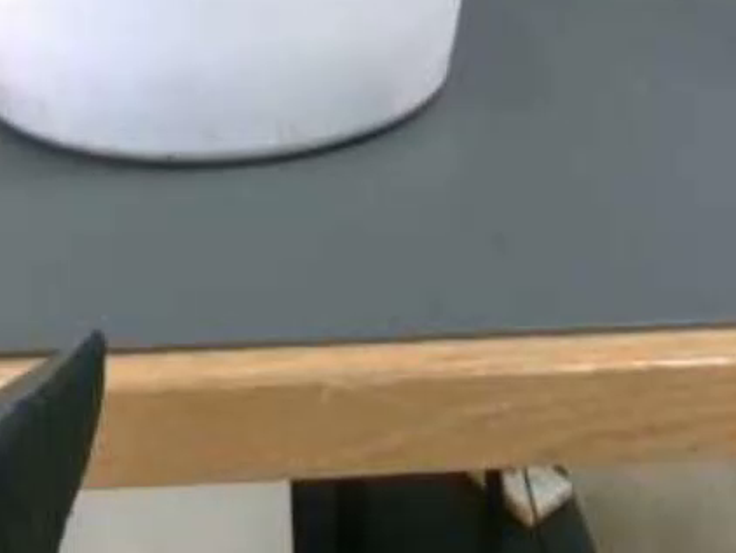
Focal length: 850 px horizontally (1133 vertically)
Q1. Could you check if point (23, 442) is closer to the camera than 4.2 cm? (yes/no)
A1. No

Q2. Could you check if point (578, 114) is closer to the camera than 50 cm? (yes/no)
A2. Yes

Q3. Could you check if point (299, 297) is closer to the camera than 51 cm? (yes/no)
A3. Yes

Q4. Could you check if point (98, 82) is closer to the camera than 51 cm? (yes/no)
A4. Yes

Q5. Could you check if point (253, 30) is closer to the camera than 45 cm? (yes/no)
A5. Yes

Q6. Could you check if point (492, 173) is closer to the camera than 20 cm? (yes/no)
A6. No

